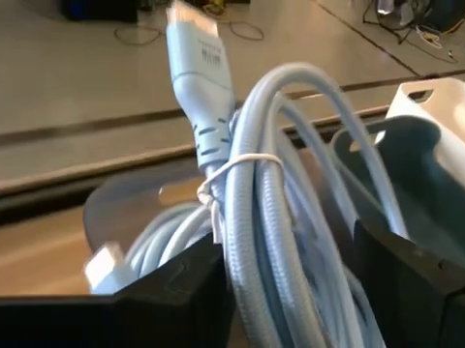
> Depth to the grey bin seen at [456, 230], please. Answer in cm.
30.2 cm.
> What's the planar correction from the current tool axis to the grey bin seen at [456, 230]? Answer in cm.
16.9 cm to the right / 9.7 cm down.
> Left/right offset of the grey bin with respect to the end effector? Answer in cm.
16.9 cm to the right.
